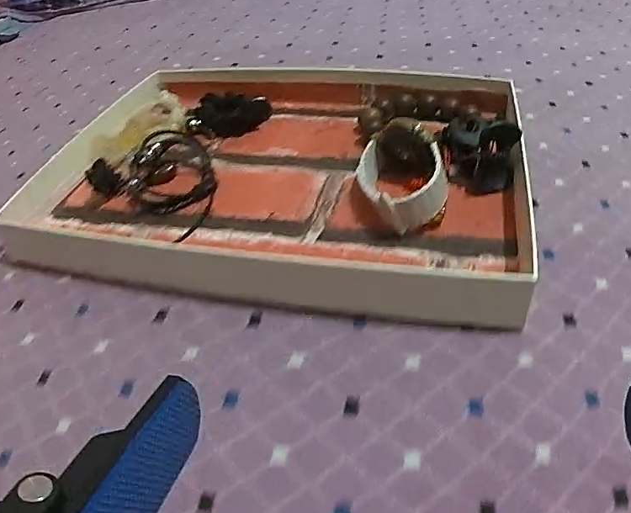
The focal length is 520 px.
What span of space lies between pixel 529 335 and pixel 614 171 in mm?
182

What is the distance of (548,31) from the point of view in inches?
22.77

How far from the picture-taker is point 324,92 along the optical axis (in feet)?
1.424

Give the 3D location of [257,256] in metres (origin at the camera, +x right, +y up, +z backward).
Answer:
(-0.027, 0.000, -0.246)

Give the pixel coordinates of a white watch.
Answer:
[404, 188]

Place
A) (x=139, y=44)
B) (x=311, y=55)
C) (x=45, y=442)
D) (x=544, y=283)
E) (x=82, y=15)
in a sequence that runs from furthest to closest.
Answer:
(x=82, y=15), (x=139, y=44), (x=311, y=55), (x=544, y=283), (x=45, y=442)

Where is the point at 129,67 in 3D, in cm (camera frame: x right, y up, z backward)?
(-24.2, 23.1, -59.7)

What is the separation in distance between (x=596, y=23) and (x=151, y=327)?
0.739m

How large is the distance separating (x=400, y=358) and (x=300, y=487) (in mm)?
77

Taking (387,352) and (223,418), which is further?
(387,352)

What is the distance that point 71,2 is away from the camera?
0.972 meters

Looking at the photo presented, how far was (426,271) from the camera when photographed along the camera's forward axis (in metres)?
0.226

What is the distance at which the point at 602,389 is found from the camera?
0.201 meters

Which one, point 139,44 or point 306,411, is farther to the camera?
point 139,44

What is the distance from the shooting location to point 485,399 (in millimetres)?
208

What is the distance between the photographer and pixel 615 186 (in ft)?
1.040

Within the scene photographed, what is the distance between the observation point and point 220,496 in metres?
0.186

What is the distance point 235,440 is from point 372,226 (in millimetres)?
153
